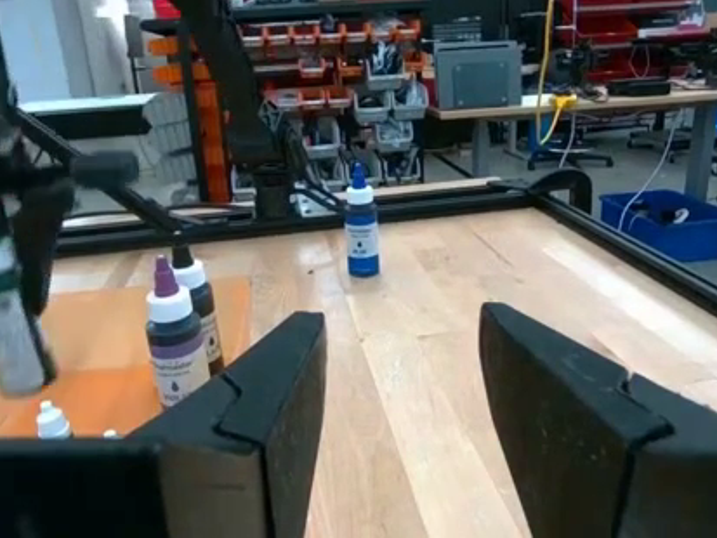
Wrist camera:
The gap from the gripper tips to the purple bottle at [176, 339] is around 11.2 inches.
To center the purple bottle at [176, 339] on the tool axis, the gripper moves 4.9 inches to the left and 5.4 inches down.
